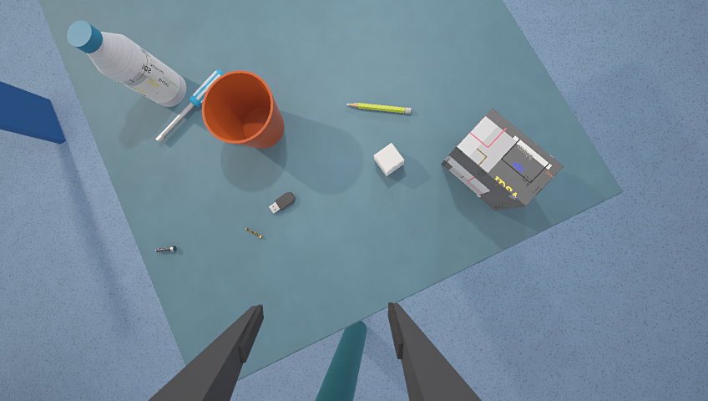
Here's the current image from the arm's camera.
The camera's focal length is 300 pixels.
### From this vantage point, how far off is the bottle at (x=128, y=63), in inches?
14.5

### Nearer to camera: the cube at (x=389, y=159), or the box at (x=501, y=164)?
box

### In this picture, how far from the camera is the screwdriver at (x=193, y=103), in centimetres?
44.9

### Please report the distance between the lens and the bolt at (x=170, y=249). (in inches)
17.3

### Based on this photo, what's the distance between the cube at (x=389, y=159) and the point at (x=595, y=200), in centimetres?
26.9

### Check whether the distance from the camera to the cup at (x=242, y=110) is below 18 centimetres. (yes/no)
no

